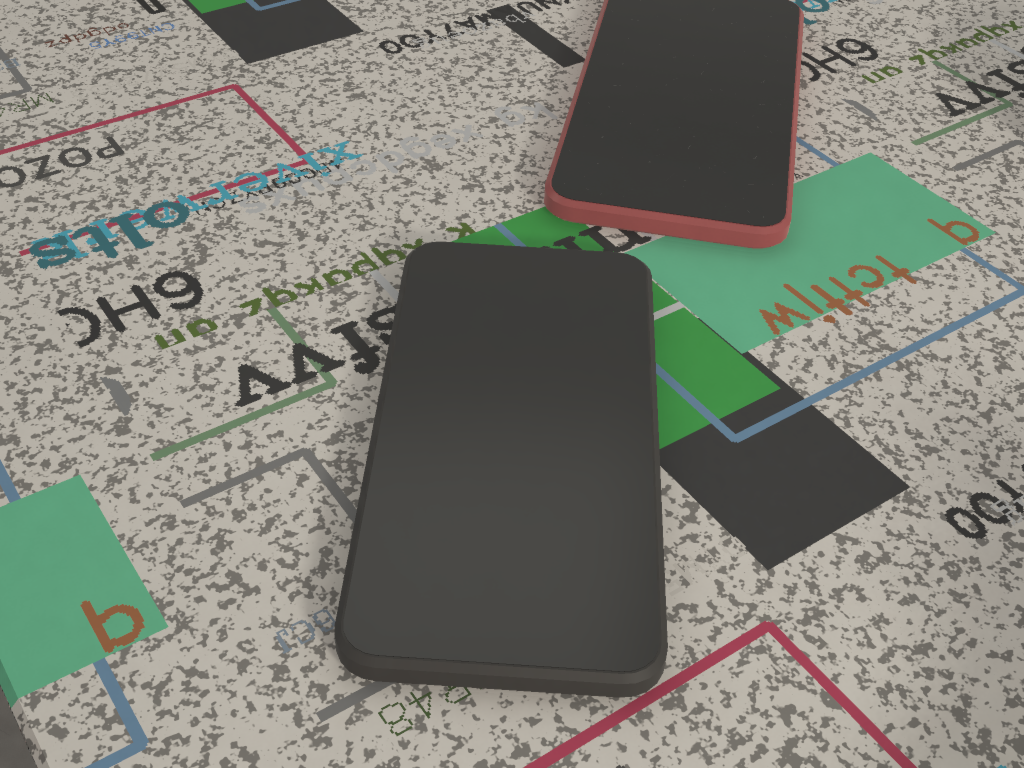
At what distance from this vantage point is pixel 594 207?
1.261 feet

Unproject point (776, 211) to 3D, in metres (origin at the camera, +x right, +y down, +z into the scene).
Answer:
(0.081, -0.053, 0.384)

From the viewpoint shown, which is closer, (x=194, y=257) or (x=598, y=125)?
(x=194, y=257)

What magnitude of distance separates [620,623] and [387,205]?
0.176m

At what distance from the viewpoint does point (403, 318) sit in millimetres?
341

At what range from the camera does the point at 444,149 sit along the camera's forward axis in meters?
0.418

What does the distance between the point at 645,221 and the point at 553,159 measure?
4.1 centimetres

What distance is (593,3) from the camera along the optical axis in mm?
499

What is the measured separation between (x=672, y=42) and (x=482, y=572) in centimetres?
25.6

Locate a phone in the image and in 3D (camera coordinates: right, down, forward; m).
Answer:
(512, 480), at (0.000, 0.023, 0.299)

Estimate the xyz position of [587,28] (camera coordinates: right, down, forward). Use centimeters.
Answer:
(2.9, -13.7, 48.4)

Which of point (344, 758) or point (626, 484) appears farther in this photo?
point (626, 484)

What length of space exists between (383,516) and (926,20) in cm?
33.5

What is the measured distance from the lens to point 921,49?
18.93 inches

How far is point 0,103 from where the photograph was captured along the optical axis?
1.410ft

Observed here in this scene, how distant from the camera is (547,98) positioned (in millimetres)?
445

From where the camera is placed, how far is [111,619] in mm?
276

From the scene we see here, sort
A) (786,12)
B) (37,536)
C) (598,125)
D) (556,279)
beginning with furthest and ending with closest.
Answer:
(786,12)
(598,125)
(556,279)
(37,536)
